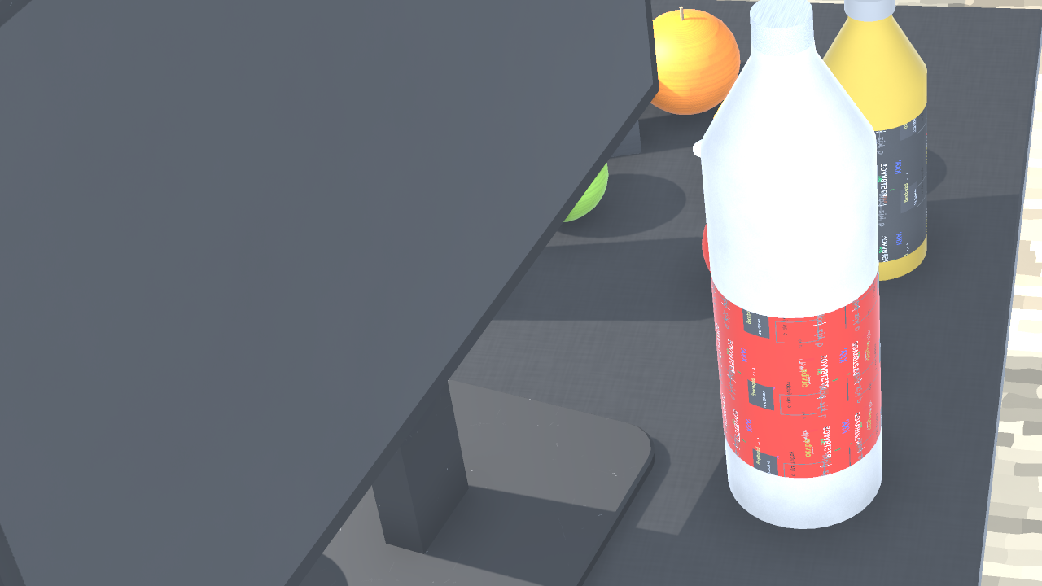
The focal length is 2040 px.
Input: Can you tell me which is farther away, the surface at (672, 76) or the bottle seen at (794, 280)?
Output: surface at (672, 76)
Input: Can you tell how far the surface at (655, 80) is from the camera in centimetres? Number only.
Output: 129.1
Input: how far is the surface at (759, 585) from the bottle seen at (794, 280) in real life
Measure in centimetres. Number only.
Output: 18.7
